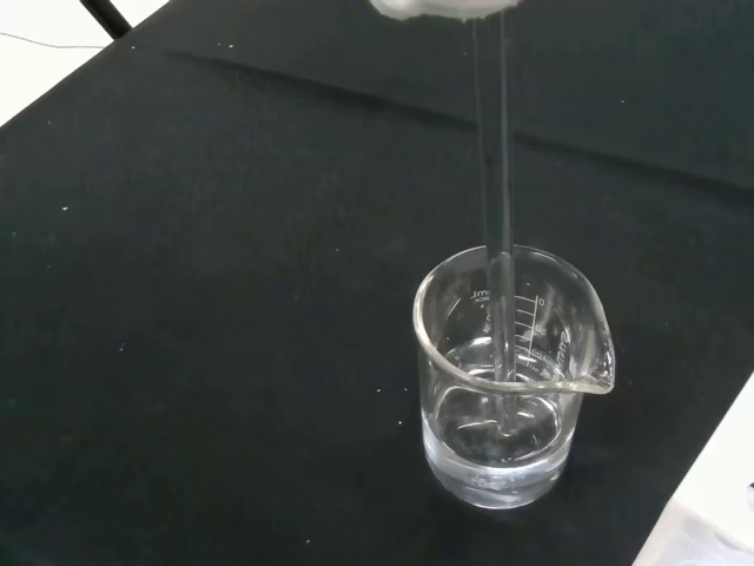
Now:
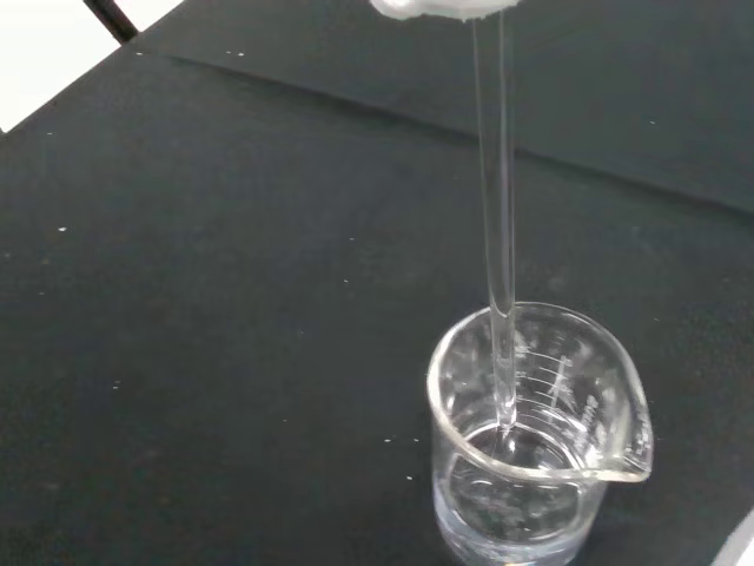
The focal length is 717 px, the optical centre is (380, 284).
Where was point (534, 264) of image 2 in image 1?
[513, 232]
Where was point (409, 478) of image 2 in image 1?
[400, 422]
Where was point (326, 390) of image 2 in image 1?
[321, 348]
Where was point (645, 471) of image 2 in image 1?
[609, 384]
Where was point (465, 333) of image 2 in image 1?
[449, 274]
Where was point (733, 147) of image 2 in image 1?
[697, 124]
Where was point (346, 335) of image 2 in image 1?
[338, 299]
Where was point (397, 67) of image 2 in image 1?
[381, 56]
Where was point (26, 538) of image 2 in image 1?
[40, 486]
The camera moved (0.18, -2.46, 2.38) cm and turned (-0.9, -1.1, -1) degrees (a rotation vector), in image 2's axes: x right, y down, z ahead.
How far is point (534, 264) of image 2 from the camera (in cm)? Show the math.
Same point in image 1: (513, 232)
Lens distortion: small
Without the rotation = (513, 232) rotated by (0.9, 1.1, 1) degrees = (528, 223)
Parallax in y = 223 - 264 = -41 px
Pixels from centre = 223 - 284 = -61 px
Depth = (focal length * move down - pixels from centre * move ahead) / parallax = (717 * (-2.46) - (-61) * 2.38) / (-41) = (-1763.82 - (-145.18)) / (-41) = -1618.64 / (-41) = 39.5 cm
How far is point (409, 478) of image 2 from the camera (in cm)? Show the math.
Same point in image 1: (400, 422)
Lens distortion: small
Without the rotation = (400, 422) rotated by (0.9, 1.1, 1) degrees = (411, 411)
Parallax in y = 411 - 478 = -67 px
Pixels from centre = 411 - 284 = 127 px
Depth = (focal length * move down - pixels from centre * move ahead) / parallax = (717 * (-2.46) - 127 * 2.38) / (-67) = (-1763.82 - 302.26) / (-67) = -2066.08 / (-67) = 30.8 cm
